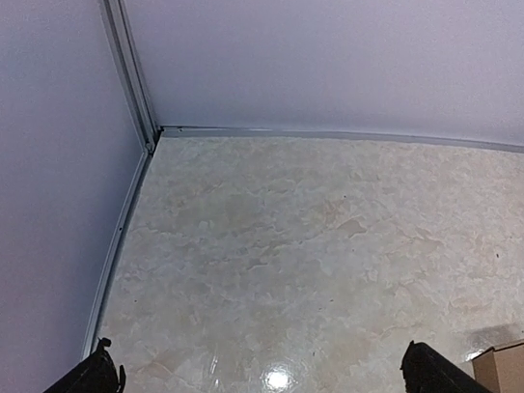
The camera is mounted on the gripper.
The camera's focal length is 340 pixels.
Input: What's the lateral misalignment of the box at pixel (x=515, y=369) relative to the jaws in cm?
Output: 30.0 right
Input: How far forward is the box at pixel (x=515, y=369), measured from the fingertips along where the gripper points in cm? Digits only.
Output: 10.1
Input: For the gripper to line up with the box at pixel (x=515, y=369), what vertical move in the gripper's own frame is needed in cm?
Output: 21.1 down
